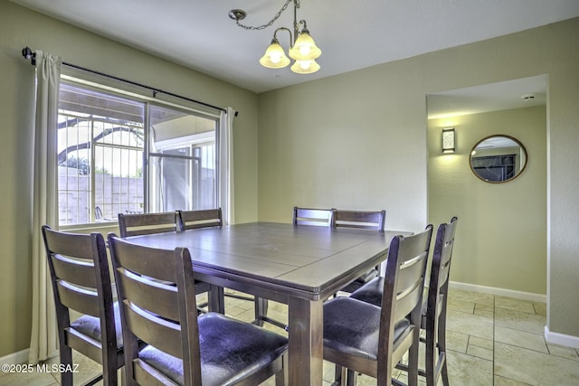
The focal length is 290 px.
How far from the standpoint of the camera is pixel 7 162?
6.56 feet

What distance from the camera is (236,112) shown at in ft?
12.3

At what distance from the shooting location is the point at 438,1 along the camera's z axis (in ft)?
6.74

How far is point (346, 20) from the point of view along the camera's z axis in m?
2.29

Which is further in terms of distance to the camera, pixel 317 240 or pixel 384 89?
pixel 384 89

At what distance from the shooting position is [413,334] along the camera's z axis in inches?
48.9

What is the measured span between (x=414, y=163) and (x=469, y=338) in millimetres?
1590

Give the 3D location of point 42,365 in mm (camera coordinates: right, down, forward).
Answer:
(-1692, 1186, 1980)

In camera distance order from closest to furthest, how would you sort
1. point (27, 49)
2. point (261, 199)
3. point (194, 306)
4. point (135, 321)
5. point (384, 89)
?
point (194, 306), point (135, 321), point (27, 49), point (384, 89), point (261, 199)

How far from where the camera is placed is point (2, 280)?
197 cm

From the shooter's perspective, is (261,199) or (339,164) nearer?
(339,164)

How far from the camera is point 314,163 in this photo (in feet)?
11.9

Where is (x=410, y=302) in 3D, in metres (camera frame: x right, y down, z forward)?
(0.47, 0.42, 1.11)

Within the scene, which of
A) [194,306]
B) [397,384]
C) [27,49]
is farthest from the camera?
[27,49]

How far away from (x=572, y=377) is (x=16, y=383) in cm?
345

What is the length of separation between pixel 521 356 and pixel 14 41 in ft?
13.8

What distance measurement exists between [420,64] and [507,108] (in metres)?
1.15

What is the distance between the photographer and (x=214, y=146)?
360cm

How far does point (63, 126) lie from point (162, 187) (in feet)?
3.21

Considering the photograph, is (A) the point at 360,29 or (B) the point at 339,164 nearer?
(A) the point at 360,29

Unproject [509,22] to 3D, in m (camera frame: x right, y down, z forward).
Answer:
(1.76, -1.36, 2.30)

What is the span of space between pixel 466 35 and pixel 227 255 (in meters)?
2.75

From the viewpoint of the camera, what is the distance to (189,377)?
82cm
